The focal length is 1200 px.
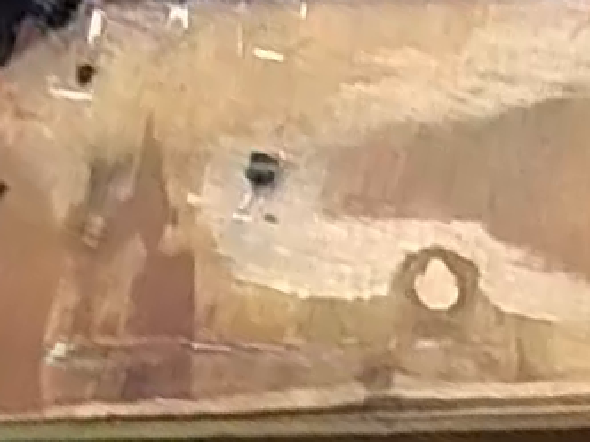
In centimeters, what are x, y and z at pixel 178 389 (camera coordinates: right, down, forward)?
(-3.3, 4.8, 35.4)

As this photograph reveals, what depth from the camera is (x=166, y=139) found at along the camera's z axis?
1.341 ft

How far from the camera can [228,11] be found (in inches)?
17.28

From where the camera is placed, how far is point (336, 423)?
1.158ft

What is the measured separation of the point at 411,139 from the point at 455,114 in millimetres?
18

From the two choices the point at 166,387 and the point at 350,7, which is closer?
the point at 166,387

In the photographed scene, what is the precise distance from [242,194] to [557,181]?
0.102 metres

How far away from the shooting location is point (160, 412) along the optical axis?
1.164 ft

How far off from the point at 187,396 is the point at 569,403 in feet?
0.361

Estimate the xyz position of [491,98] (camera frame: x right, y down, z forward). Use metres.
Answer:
(0.066, -0.042, 0.407)

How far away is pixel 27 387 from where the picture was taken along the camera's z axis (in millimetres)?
359

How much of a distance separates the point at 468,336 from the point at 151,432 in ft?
0.315

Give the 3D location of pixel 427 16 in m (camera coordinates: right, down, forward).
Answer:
(0.047, -0.073, 0.430)

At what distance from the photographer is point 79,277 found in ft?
1.244

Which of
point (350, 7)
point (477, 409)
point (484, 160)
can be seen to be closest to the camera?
point (477, 409)

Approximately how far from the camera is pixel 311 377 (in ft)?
1.160

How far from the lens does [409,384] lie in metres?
0.351

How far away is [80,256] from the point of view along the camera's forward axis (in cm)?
38.4

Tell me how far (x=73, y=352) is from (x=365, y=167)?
108 millimetres

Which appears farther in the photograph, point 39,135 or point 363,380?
point 39,135

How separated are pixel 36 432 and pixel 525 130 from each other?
180 mm

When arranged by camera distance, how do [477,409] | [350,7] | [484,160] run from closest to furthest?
[477,409]
[484,160]
[350,7]

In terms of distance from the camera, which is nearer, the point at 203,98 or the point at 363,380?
the point at 363,380
